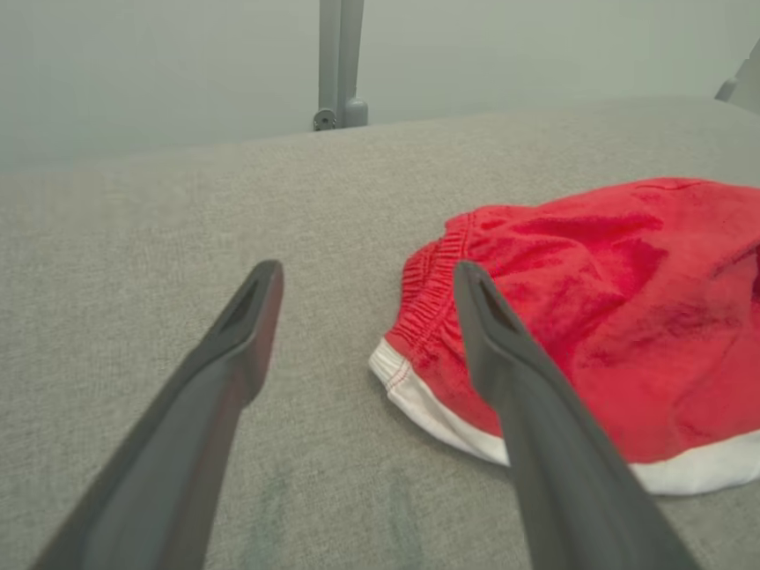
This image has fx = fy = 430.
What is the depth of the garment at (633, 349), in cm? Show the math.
Physical size ≈ 14.9 cm
Edge pixels: (607, 188), (657, 493)
Apparent size = √((657 - 607)² + (493 - 188)²) = 309 px
Distance from the camera = focal length × physical size / apparent size = 430 × 14.9 / 309 = 20.7 cm
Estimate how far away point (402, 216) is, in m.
0.293
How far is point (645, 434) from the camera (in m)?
0.168
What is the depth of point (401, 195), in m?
0.311
